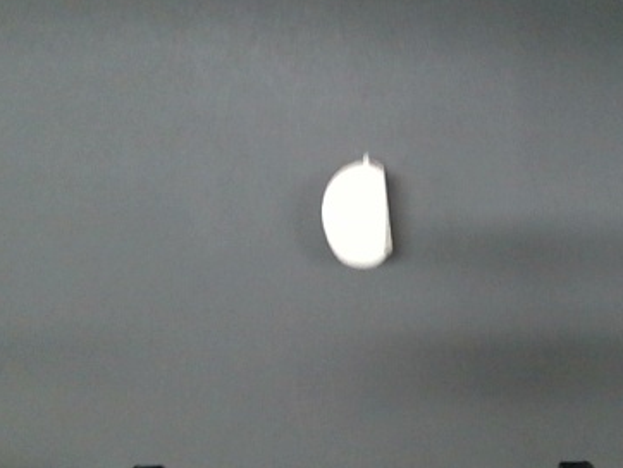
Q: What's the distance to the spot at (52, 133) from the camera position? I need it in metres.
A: approx. 0.475 m
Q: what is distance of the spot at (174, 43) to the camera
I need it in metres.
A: approx. 0.453 m
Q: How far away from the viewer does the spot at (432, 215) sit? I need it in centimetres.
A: approx. 44.5 cm
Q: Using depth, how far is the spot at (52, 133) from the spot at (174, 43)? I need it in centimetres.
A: approx. 10.3 cm
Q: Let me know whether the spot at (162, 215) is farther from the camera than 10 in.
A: yes
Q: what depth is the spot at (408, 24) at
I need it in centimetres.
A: approx. 42.7 cm
